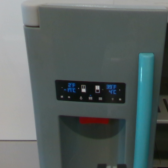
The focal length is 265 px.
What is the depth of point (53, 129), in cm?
35.8
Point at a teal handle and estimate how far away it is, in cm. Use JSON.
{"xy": [145, 115], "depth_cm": 32.3}
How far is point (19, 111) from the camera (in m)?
0.61
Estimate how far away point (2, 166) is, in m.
0.58
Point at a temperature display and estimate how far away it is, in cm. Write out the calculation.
Pixel: (90, 91)
Edges: (56, 90), (125, 93)
Apparent size = sqrt((125 - 56)^2 + (93 - 90)^2) = 69 px
True size ≈ 8.7 cm
Distance from the camera = focal length * true size / apparent size = 265 * 8.7 / 69 = 33.4 cm
